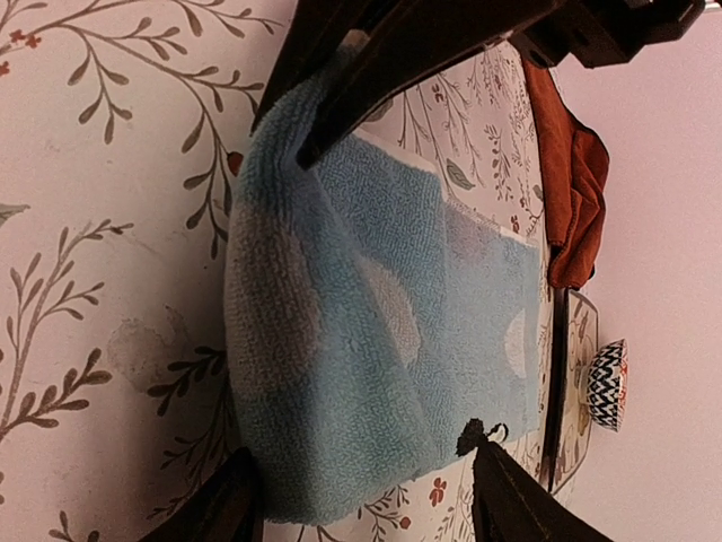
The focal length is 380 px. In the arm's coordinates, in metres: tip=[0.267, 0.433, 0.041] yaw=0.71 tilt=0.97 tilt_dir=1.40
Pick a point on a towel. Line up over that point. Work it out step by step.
Towel: pixel (407, 264)
Going straight down, the gripper lands at: (353, 460)
Error right in the picture ≈ 0.048 m
Error up in the picture ≈ 0.059 m
Picture right, in the arm's axes = (cos(yaw), sin(yaw)) = (cos(0.71), sin(0.71)) = (0.758, 0.652)
Picture up, in the arm's axes = (-sin(yaw), cos(yaw)) = (-0.652, 0.758)
Move = error right · picture right + error up · picture up = 0.048 · (0.758, 0.652) + 0.059 · (-0.652, 0.758) = (-0.002, 0.076) m
New position = tip + move = (0.267, 0.433) + (-0.002, 0.076) = (0.265, 0.509) m
Distance to move = √((-0.002)² + 0.076²) = 0.076 m
Lined up already (within 0.02 m)? 0.076 ≥ 0.02, so no
